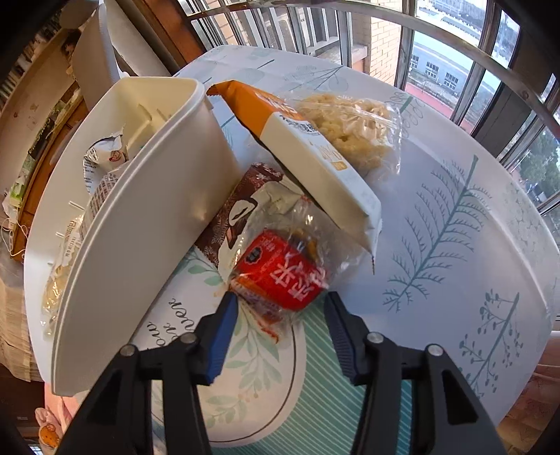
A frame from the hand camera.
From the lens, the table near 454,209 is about 0.120 m away.
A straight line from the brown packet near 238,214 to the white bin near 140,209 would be 0.063 m long.
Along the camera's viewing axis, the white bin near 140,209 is 0.093 m out.
